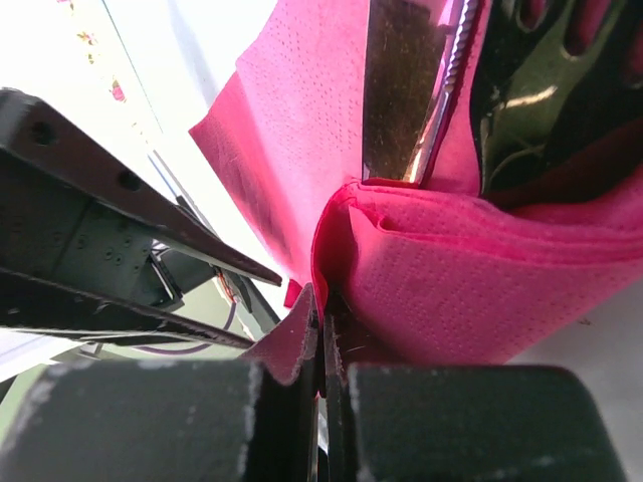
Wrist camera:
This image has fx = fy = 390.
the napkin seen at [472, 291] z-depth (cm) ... 8
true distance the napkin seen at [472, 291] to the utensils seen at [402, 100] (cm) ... 4
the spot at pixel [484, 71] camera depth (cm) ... 6
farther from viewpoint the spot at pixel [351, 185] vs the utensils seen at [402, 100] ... spot at pixel [351, 185]
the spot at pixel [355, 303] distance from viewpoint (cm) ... 13
